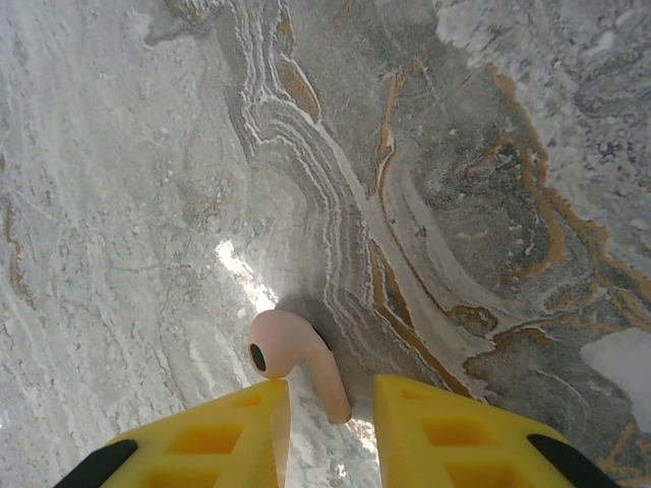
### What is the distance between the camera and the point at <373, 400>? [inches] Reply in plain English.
The point at <373, 400> sits 3.7 inches from the camera.

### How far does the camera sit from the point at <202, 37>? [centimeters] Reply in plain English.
Seen from the camera, the point at <202, 37> lies at a depth of 9.5 centimeters.

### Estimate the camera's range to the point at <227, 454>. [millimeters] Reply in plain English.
The distance from the camera to the point at <227, 454> is 60 millimeters.

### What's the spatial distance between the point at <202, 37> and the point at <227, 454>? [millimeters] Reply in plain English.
The distance separating the point at <202, 37> and the point at <227, 454> is roughly 90 millimeters.

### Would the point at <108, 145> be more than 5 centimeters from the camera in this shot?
Yes

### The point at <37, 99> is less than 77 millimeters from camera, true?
No

